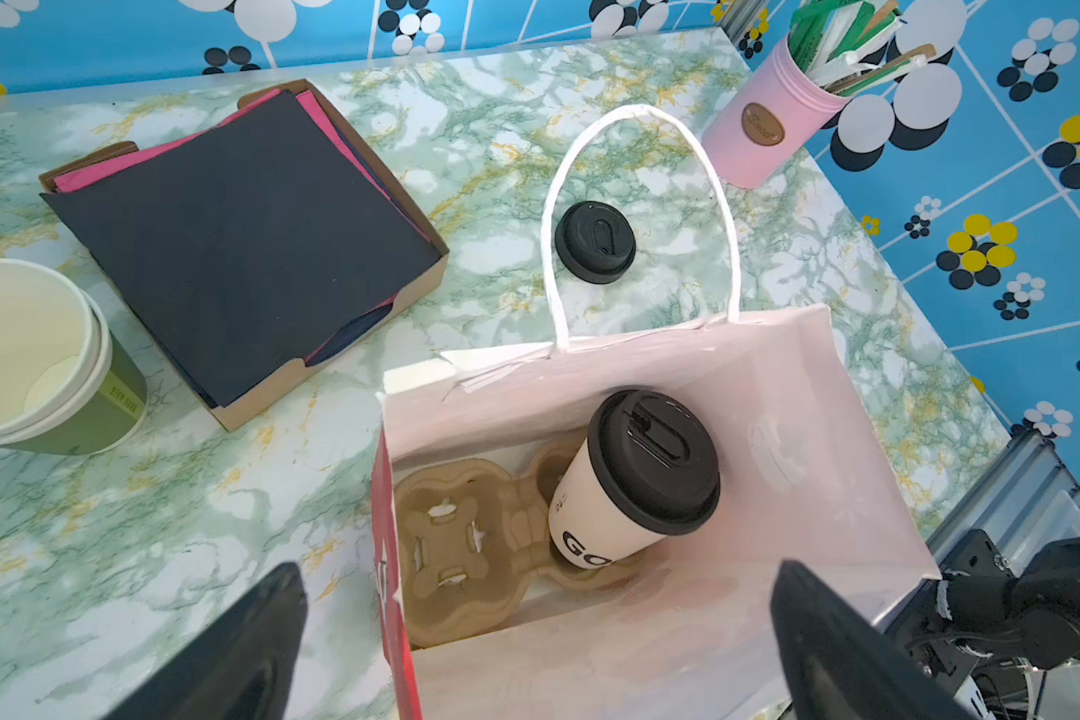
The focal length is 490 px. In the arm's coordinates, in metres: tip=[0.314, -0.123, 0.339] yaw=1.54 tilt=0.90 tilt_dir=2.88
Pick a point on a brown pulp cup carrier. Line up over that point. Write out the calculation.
Brown pulp cup carrier: pixel (448, 551)
Spot straight below the gripper: (419, 549)
Offset right in the image: about 0.020 m
Offset up in the image: about -0.001 m
Image right, in the arm's axes = (cos(yaw), sin(yaw)) = (cos(1.54), sin(1.54)) = (0.031, 1.000)
Image up, in the arm's axes = (-sin(yaw), cos(yaw)) = (-1.000, 0.031)
Move = offset right * image right + offset up * image up = 0.020 * (0.031, 1.000) + (-0.001) * (-1.000, 0.031) = (0.002, 0.020) m
Target = tip + move = (0.314, -0.123) + (0.002, 0.020) = (0.316, -0.103) m
Length of the move = sqrt(0.002^2 + 0.020^2) = 0.02010 m
Lined up to begin with (within 0.02 m)? 0.02010 >= 0.02, so no
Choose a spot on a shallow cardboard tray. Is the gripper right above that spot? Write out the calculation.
Shallow cardboard tray: pixel (271, 391)
Spot straight below the gripper: (419, 549)
Offset right in the image: about -0.115 m
Offset up in the image: about 0.102 m
Image right, in the arm's axes = (cos(yaw), sin(yaw)) = (cos(1.54), sin(1.54)) = (0.031, 1.000)
Image up, in the arm's axes = (-sin(yaw), cos(yaw)) = (-1.000, 0.031)
Move = offset right * image right + offset up * image up = -0.115 * (0.031, 1.000) + 0.102 * (-1.000, 0.031) = (-0.106, -0.112) m
Target = tip + move = (0.314, -0.123) + (-0.106, -0.112) = (0.208, -0.235) m
Length of the move = sqrt((-0.106)^2 + (-0.112)^2) = 0.154 m
Lined up (within 0.02 m)? 0.154 >= 0.02, so no
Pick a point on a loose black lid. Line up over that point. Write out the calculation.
Loose black lid: pixel (594, 244)
Spot straight below the gripper: (419, 549)
Offset right in the image: about 0.152 m
Offset up in the image: about 0.259 m
Image right, in the arm's axes = (cos(yaw), sin(yaw)) = (cos(1.54), sin(1.54)) = (0.031, 1.000)
Image up, in the arm's axes = (-sin(yaw), cos(yaw)) = (-1.000, 0.031)
Move = offset right * image right + offset up * image up = 0.152 * (0.031, 1.000) + 0.259 * (-1.000, 0.031) = (-0.254, 0.160) m
Target = tip + move = (0.314, -0.123) + (-0.254, 0.160) = (0.060, 0.037) m
Length of the move = sqrt((-0.254)^2 + 0.160^2) = 0.300 m
Lined up to begin with (within 0.02 m)? 0.300 >= 0.02, so no
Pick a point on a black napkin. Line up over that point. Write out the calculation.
Black napkin: pixel (247, 244)
Spot straight below the gripper: (419, 549)
Offset right in the image: about -0.147 m
Offset up in the image: about 0.204 m
Image right, in the arm's axes = (cos(yaw), sin(yaw)) = (cos(1.54), sin(1.54)) = (0.031, 1.000)
Image up, in the arm's axes = (-sin(yaw), cos(yaw)) = (-1.000, 0.031)
Move = offset right * image right + offset up * image up = -0.147 * (0.031, 1.000) + 0.204 * (-1.000, 0.031) = (-0.209, -0.141) m
Target = tip + move = (0.314, -0.123) + (-0.209, -0.141) = (0.105, -0.264) m
Length of the move = sqrt((-0.209)^2 + (-0.141)^2) = 0.252 m
Lined up to begin with (within 0.02 m)? 0.252 >= 0.02, so no
